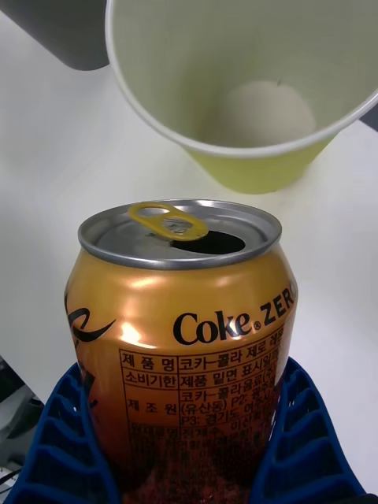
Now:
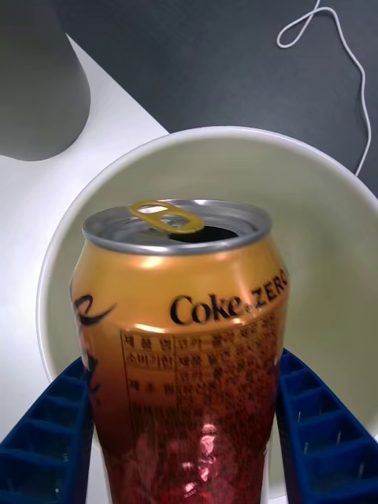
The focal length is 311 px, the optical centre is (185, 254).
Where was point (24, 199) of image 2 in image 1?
[91, 109]
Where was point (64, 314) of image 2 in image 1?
[127, 58]
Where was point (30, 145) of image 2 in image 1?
[95, 47]
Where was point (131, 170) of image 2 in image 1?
out of view
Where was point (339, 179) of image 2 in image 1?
out of view
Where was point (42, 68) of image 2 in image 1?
out of view
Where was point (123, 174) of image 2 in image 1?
out of view
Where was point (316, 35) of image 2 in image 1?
out of view
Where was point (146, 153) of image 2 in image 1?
out of view
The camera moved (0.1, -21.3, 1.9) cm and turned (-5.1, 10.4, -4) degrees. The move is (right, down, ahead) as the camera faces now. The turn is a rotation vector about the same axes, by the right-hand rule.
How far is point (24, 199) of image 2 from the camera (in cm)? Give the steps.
In image 1: (91, 109)
Lens distortion: small
Corrected for the turn = (91, 109) rotated by (5.1, -10.4, 4) degrees = (31, 52)
Parallax in y = 52 - 199 = -147 px
Pixels from centre = 52 - 254 = -202 px
Depth = (focal length * move down - pixels from centre * move ahead) / parallax = (311 * (-21.3) - (-202) * 1.9) / (-147) = (-6624.3 - (-383.8)) / (-147) = -6240.5 / (-147) = 42.5 cm
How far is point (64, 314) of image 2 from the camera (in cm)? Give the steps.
In image 1: (127, 58)
Lens distortion: small
Corrected for the turn = (127, 58) rotated by (5.1, -10.4, 4) degrees = (77, -1)
Parallax in y = -1 - 314 = -315 px
Pixels from centre = -1 - 254 = -255 px
Depth = (focal length * move down - pixels from centre * move ahead) / parallax = (311 * (-21.3) - (-255) * 1.9) / (-315) = (-6624.3 - (-484.5)) / (-315) = -6139.8 / (-315) = 19.5 cm
